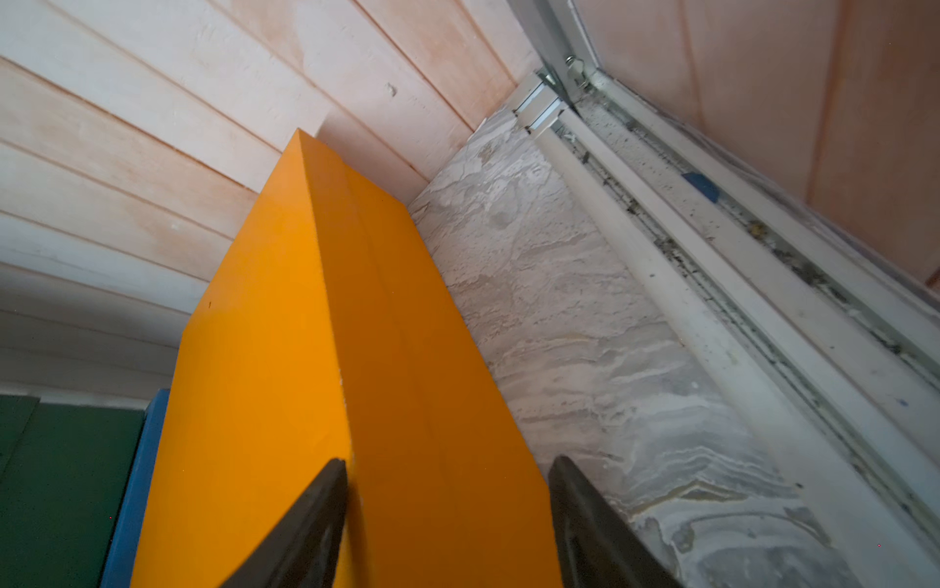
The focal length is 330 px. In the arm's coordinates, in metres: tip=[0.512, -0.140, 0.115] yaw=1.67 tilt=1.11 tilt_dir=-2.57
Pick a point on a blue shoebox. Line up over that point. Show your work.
Blue shoebox: at (135, 489)
Spot straight below the gripper: (593, 474)
Error right in the picture ≈ -0.381 m
Error up in the picture ≈ -0.017 m
Picture right, in the arm's axes = (cos(yaw), sin(yaw)) = (cos(1.67), sin(1.67)) = (-0.099, 0.995)
Picture up, in the arm's axes = (-sin(yaw), cos(yaw)) = (-0.995, -0.099)
Move = error right × picture right + error up × picture up = -0.381 × (-0.099, 0.995) + (-0.017) × (-0.995, -0.099) = (0.055, -0.377) m
Target = tip + move = (0.512, -0.140) + (0.055, -0.377) = (0.567, -0.517) m
Distance to move = √(0.055² + (-0.377)²) = 0.381 m
Lined up already (within 0.02 m)? 0.381 ≥ 0.02, so no
